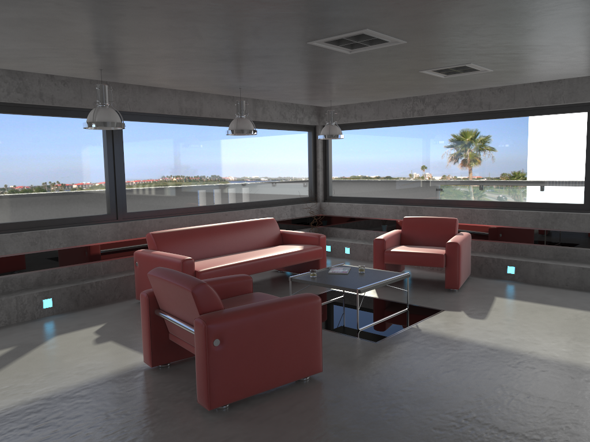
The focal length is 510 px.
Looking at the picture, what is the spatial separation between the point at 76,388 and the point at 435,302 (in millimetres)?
4091

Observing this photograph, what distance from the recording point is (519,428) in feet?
10.6

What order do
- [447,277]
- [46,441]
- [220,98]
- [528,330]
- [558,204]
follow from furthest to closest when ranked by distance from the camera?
[220,98], [558,204], [447,277], [528,330], [46,441]

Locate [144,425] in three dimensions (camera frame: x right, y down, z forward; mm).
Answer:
(-988, 1343, 3350)

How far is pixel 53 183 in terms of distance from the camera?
6348mm

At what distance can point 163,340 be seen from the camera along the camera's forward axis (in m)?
4.27

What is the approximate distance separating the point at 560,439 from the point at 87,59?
4596mm

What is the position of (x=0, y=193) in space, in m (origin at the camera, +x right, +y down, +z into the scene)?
(-3.40, -0.32, 5.91)

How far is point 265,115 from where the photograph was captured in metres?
8.78

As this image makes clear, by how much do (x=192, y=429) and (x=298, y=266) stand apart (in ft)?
15.2

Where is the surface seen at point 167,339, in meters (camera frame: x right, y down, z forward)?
(-1.07, 0.99, 4.29)

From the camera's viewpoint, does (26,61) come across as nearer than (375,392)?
No

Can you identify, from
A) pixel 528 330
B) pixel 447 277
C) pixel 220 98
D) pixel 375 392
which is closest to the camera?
pixel 375 392

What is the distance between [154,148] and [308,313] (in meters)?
4.43

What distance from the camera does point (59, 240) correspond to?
629 centimetres

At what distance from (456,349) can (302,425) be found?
6.35 ft

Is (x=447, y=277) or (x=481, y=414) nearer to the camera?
(x=481, y=414)

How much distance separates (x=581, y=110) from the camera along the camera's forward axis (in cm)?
696

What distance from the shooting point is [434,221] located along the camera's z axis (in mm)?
7532

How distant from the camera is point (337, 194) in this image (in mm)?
9951

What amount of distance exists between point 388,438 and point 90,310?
4.27 meters

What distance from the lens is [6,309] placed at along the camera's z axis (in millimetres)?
5591
